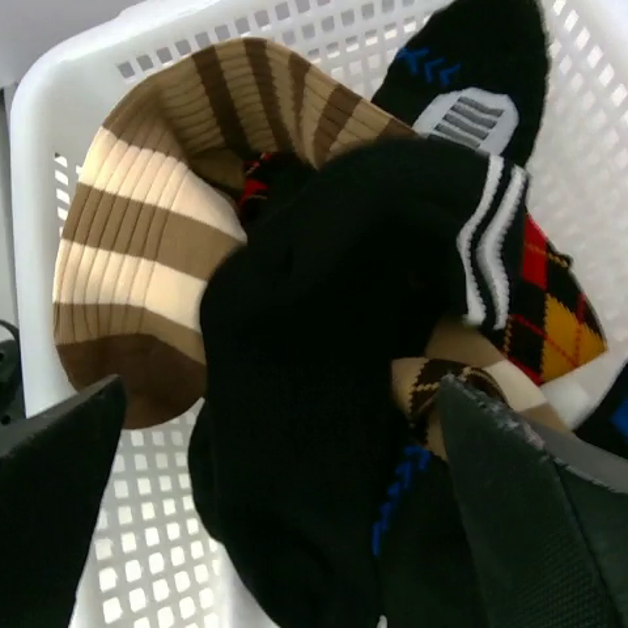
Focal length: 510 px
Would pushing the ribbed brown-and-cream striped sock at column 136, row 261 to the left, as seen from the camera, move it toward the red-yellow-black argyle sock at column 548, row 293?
no
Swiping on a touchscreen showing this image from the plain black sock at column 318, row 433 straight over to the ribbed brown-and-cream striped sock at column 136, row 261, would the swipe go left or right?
left
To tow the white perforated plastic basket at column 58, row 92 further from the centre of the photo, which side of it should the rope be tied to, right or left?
left
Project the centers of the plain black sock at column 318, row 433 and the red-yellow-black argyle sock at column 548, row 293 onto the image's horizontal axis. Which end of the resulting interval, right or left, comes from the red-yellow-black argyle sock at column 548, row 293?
right
